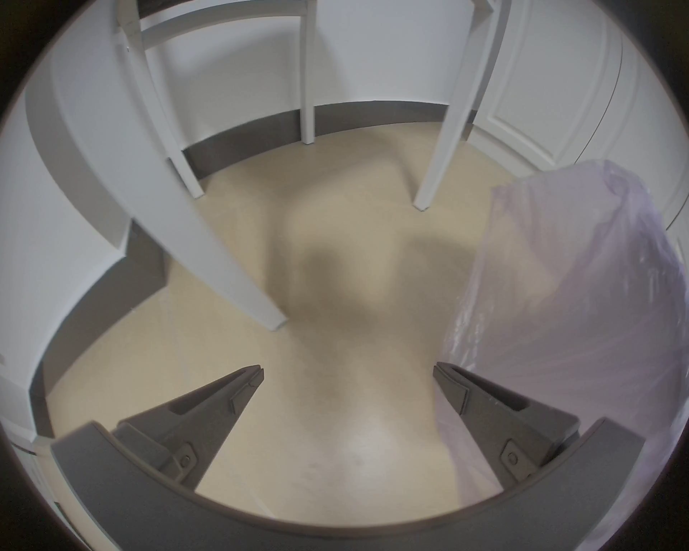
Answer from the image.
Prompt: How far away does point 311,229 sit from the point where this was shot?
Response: 12 inches.

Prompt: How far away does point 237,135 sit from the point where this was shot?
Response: 14 inches.

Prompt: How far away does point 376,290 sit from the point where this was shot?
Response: 10 inches.

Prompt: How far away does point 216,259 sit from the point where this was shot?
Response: 4 inches.

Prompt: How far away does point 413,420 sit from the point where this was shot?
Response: 7 inches.

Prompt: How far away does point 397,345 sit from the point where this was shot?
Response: 9 inches.

